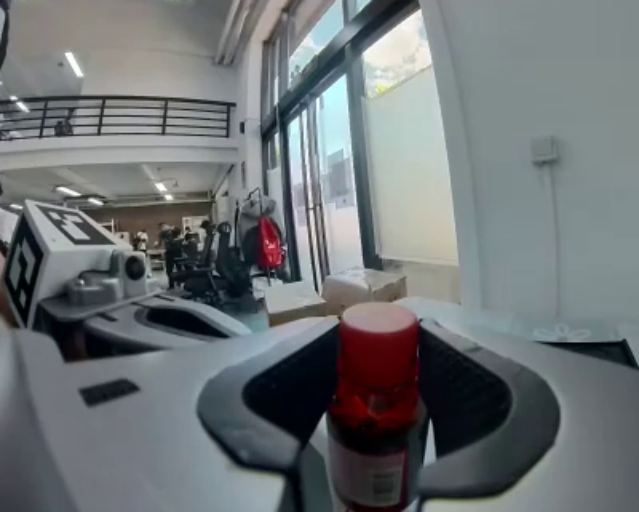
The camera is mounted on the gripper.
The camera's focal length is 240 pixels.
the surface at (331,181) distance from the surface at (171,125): 3.83 m
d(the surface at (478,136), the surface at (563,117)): 0.31 m
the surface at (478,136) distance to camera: 0.68 m
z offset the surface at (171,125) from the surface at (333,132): 1.93 m
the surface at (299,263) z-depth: 3.16 m
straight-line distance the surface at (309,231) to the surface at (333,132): 1.07 m
